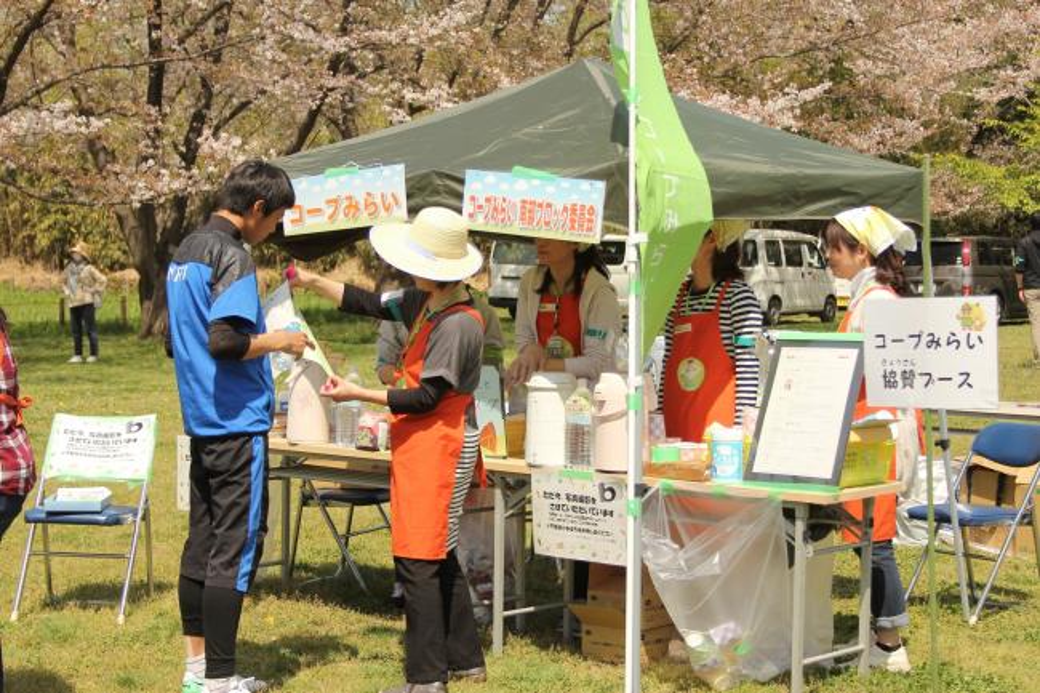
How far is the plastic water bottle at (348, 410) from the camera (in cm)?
602.0
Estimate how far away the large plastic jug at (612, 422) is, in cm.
516.4
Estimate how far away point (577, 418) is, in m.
5.309
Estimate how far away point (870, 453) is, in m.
4.984
